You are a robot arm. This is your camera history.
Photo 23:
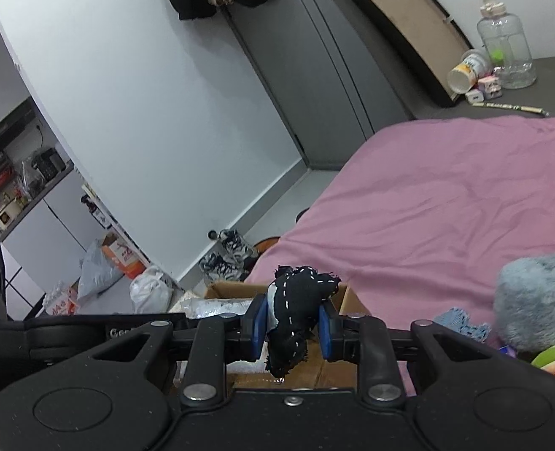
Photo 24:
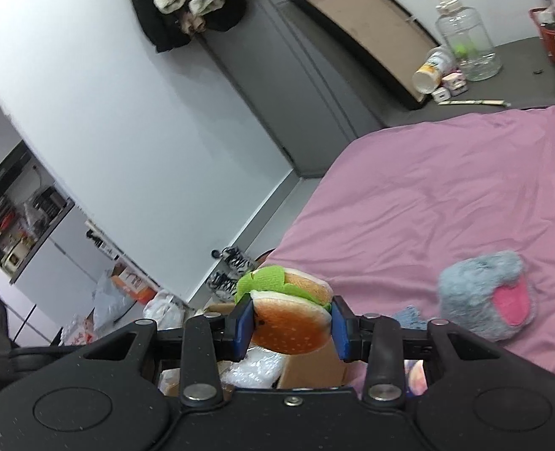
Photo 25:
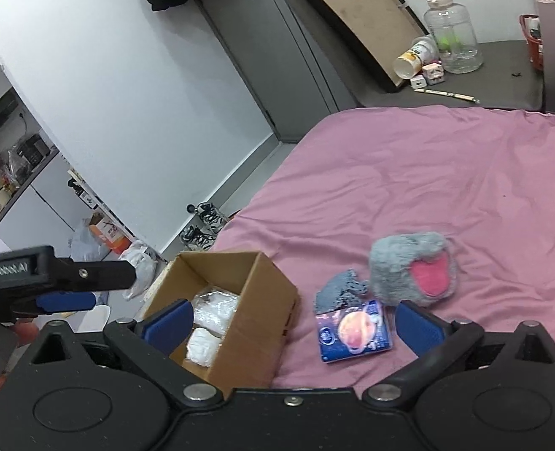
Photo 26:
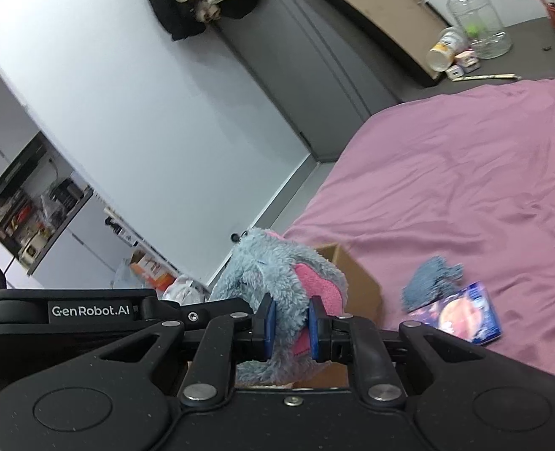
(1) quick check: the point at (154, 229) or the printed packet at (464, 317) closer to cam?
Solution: the printed packet at (464, 317)
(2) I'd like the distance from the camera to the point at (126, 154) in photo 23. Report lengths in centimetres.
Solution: approx. 116 cm
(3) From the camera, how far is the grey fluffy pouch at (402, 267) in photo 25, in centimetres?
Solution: approx. 26 cm
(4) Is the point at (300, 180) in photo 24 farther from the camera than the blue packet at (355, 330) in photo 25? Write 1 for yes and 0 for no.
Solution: 1
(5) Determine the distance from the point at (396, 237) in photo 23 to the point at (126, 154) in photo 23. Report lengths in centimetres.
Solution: approx. 114 cm
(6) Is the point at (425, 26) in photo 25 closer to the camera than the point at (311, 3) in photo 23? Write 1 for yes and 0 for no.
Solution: 1
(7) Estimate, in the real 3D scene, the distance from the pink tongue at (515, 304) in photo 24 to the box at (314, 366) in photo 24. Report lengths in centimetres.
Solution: approx. 17 cm
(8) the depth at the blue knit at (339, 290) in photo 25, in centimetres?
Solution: approx. 33 cm
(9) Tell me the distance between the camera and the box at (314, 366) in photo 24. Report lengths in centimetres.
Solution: approx. 25 cm
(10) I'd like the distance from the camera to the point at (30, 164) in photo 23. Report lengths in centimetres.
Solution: approx. 182 cm
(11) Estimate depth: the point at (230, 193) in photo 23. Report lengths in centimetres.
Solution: approx. 146 cm
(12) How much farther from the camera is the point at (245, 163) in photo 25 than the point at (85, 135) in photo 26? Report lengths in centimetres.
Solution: 57 cm
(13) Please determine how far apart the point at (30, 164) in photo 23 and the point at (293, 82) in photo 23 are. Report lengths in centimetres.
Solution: approx. 203 cm
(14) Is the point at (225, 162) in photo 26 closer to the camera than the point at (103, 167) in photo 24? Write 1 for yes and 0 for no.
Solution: 0
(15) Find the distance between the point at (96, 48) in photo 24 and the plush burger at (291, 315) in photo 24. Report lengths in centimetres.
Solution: approx. 144 cm
